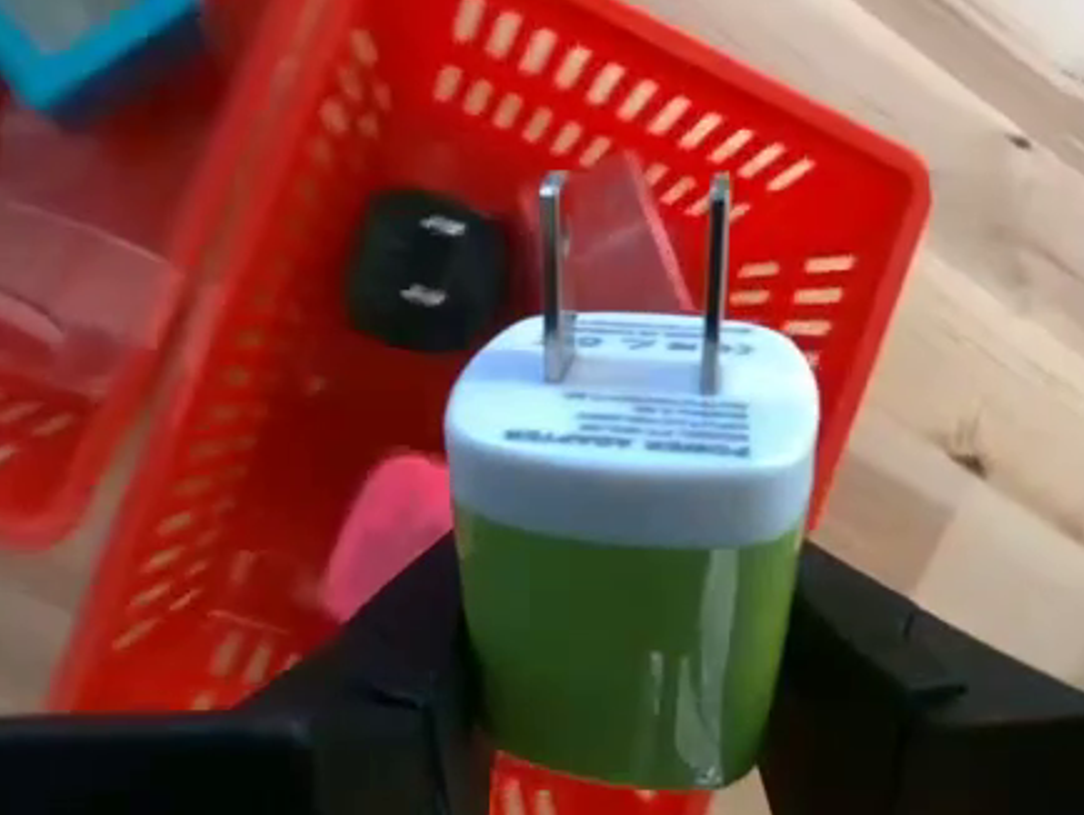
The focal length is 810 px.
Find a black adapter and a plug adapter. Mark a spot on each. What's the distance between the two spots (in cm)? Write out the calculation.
Black adapter: at (410, 268), depth ~ 15.6 cm
Plug adapter: at (630, 563), depth ~ 6.5 cm
Gap in the image plane ~ 5.0 cm
Depth gap = 15.6 - 6.5 = 9.1 cm
Distance = sqrt(gap in the image plane**2 + depth gap**2) = sqrt(5.0**2 + 9.1**2) = 10.4 cm
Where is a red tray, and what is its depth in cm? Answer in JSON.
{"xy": [293, 426], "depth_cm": 18.1}
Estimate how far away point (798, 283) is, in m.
0.169
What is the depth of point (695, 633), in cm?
6.6
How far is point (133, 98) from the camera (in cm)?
16.9
